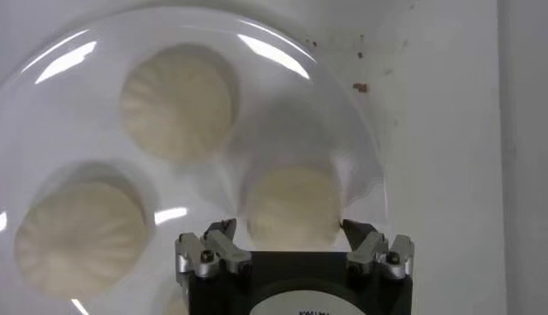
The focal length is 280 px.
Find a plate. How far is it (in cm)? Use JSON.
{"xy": [67, 145], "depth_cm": 21.0}
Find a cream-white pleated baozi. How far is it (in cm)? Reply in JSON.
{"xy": [80, 236], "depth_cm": 19.0}
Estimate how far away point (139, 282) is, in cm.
22.7
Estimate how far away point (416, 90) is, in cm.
26.7
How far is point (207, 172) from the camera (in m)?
0.23
